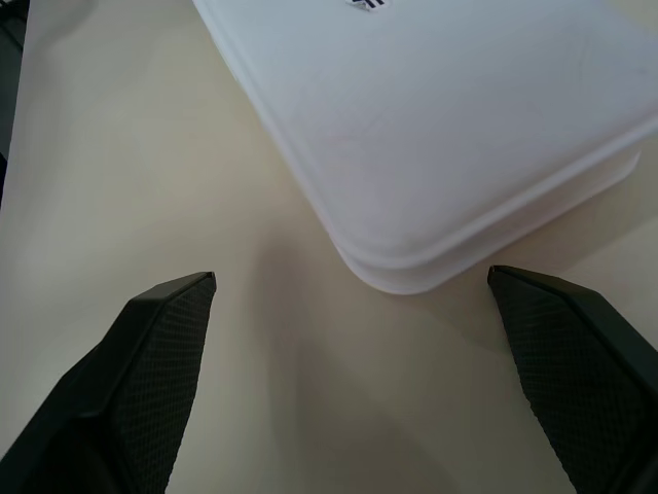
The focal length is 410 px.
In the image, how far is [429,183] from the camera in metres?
0.090

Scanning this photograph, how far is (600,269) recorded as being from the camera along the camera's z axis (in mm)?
99

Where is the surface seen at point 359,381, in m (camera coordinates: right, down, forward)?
(0.009, 0.033, 0.100)

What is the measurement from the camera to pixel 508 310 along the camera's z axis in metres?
0.086

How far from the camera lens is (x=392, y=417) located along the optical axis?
0.307 ft

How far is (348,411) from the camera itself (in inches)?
3.83

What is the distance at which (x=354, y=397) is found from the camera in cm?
9.8

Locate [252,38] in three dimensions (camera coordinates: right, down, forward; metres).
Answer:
(-0.022, -0.066, 0.128)

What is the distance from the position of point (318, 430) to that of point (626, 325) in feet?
0.222

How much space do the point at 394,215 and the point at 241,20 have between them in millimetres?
92

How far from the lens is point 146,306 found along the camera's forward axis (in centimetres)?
7.2

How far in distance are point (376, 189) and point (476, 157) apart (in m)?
0.023

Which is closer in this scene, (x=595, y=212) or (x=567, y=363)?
(x=567, y=363)

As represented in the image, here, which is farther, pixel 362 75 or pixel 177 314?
pixel 362 75

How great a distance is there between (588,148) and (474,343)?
49 mm

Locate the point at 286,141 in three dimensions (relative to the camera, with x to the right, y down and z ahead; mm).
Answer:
(-10, -28, 108)

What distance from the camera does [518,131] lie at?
89 mm

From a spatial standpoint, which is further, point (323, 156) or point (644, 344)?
point (323, 156)

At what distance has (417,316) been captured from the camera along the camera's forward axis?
4.06 inches

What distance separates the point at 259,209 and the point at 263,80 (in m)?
0.039

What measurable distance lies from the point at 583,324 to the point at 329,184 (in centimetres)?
5.9
